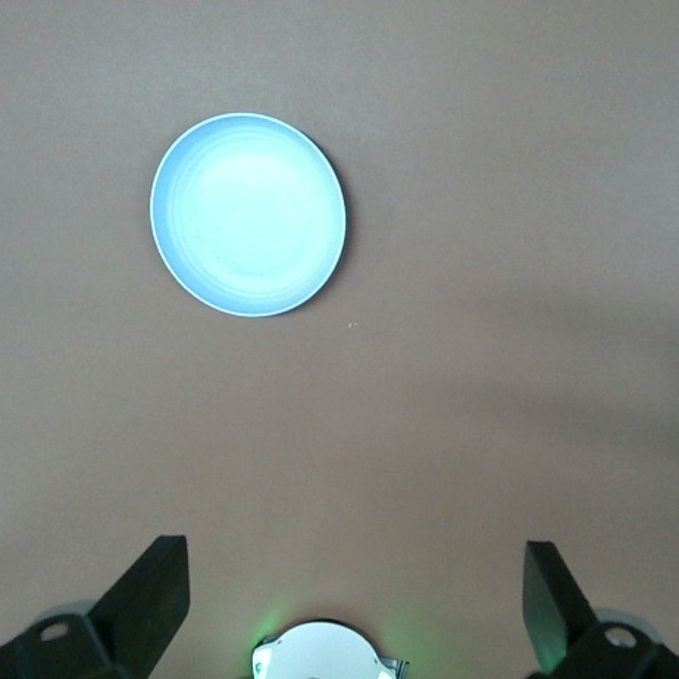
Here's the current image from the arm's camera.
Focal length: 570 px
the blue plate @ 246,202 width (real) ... 20 cm.
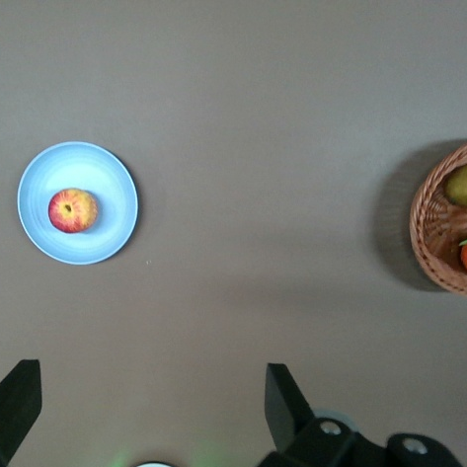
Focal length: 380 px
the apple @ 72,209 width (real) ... 8 cm.
